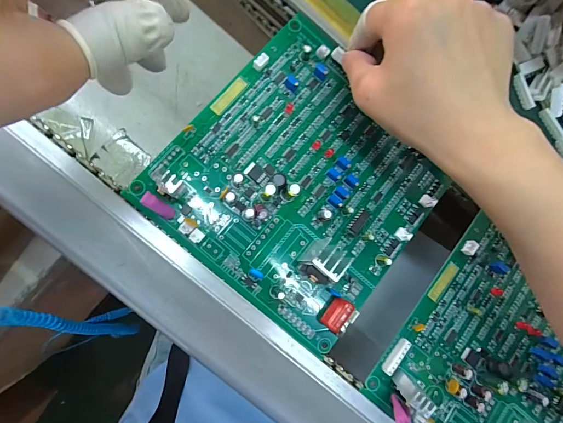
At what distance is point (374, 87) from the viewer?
190 mm

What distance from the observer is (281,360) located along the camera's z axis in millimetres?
215

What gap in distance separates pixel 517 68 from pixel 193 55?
0.987 feet

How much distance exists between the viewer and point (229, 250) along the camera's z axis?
0.227m

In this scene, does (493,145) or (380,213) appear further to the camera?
(380,213)

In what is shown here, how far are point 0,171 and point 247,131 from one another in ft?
0.500

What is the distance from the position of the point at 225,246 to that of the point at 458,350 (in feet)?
0.628

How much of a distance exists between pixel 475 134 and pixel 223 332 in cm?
18.4

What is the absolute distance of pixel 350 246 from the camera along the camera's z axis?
0.242 m

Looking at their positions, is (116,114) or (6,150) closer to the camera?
(6,150)

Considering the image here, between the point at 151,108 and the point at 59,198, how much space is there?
6.22 inches

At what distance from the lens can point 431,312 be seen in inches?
9.78

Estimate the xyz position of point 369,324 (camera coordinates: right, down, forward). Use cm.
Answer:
(8.9, 11.4, 33.1)

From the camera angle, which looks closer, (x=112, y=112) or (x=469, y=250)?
(x=469, y=250)

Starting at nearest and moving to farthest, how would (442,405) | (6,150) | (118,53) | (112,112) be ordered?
(118,53) → (6,150) → (442,405) → (112,112)

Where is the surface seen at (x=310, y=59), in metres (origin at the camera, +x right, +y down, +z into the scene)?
(0.023, -0.117, 0.253)

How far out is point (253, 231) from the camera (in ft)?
0.759

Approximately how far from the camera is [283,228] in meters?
0.235

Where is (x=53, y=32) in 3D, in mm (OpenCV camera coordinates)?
(-72, -57, 104)

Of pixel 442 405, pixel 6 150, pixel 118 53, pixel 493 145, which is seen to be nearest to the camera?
pixel 118 53

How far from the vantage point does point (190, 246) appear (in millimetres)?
221

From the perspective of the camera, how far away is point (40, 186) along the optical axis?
0.656 feet

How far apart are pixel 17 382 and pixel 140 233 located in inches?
30.10
